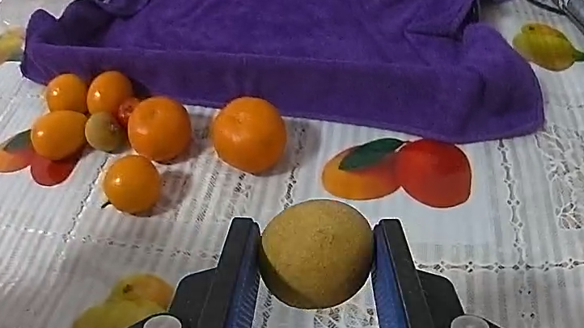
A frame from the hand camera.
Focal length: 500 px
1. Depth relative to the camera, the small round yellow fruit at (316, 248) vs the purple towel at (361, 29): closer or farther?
closer
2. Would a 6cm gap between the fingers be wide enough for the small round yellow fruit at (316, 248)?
yes
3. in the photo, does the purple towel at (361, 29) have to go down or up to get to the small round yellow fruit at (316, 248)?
down
